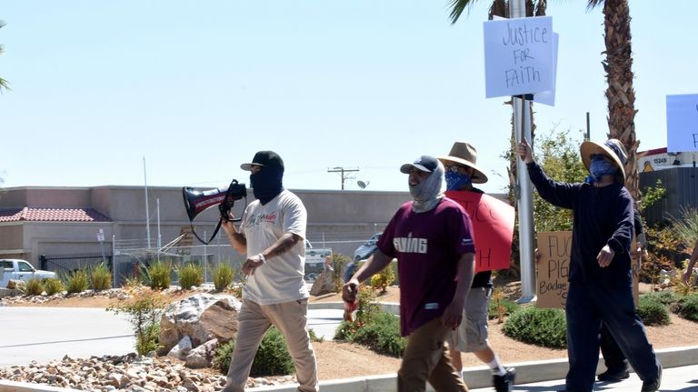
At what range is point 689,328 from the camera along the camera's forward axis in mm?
12797

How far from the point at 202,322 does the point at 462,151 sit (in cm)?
333

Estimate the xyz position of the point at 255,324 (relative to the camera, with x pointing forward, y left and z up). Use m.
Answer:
(7.37, 0.67, -0.92)

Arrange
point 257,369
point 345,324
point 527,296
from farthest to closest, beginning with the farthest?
1. point 527,296
2. point 345,324
3. point 257,369

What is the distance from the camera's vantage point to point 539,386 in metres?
10.1

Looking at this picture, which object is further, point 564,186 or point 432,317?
point 564,186

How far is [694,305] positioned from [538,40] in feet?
13.5

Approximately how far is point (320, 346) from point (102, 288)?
20.0 m

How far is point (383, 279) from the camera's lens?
67.3ft

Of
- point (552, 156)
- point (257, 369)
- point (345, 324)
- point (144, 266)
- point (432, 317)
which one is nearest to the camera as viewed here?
point (432, 317)

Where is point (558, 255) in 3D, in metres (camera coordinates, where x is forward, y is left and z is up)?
(11.01, -2.26, -0.64)

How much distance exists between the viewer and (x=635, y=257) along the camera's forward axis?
887 centimetres

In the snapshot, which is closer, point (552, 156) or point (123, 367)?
point (123, 367)

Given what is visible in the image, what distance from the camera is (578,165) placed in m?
20.5

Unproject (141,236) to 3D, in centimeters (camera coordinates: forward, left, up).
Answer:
(5297, 1077, -207)

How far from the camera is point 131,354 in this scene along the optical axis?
394 inches

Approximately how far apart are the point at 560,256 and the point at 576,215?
3.62 meters

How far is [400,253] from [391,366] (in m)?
4.14

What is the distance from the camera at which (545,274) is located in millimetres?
11031

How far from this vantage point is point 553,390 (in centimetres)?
962

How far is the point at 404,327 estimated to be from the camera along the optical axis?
6.07m

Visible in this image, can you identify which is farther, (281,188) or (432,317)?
(281,188)

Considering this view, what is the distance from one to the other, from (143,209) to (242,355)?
47.4 metres
